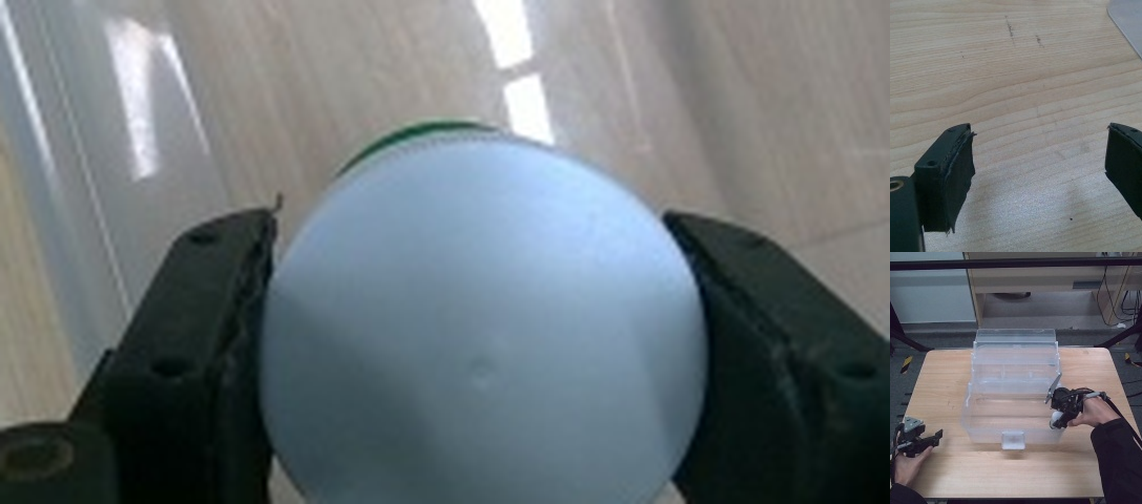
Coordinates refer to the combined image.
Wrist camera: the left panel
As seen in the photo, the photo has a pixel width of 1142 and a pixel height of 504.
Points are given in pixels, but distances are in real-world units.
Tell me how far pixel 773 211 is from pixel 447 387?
140 millimetres

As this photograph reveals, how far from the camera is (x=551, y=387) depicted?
0.086 metres

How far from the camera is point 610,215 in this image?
3.46 inches

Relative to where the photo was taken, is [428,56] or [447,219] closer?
[447,219]

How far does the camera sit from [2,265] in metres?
0.192

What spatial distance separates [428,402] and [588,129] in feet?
0.411

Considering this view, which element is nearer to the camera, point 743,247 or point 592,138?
point 743,247

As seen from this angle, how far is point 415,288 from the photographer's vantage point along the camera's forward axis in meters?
0.085

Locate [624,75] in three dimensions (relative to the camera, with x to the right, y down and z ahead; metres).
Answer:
(0.036, -0.036, 0.201)

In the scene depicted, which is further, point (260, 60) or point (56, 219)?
point (260, 60)

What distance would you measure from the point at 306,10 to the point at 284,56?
10 mm

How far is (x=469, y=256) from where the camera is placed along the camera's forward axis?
0.085 metres

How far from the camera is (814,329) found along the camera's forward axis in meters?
0.080

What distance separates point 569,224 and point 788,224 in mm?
134

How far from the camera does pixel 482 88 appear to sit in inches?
7.82

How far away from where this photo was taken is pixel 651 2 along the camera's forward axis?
20.1 cm

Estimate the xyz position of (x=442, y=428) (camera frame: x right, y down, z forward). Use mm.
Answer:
(0, 15, 86)
